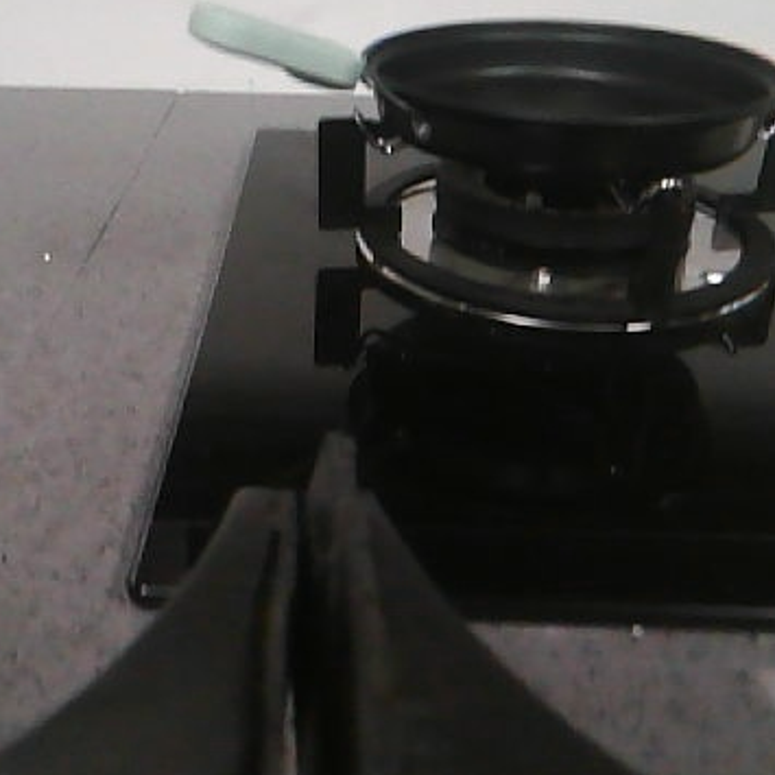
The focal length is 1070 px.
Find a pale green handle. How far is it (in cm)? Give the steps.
Location: (317, 60)
Opposite edges: (190, 19), (361, 74)
Span in pixels = sqrt((361 - 190)^2 + (74 - 19)^2) = 180 px
Actual span: about 6.1 cm
Depth = focal length * actual span / span in pixels = 1070 * 6.1 / 180 = 36.3 cm
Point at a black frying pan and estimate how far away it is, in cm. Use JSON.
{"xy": [603, 92], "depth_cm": 49.5}
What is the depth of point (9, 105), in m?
0.694
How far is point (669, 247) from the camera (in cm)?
39.9
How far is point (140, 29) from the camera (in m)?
0.718
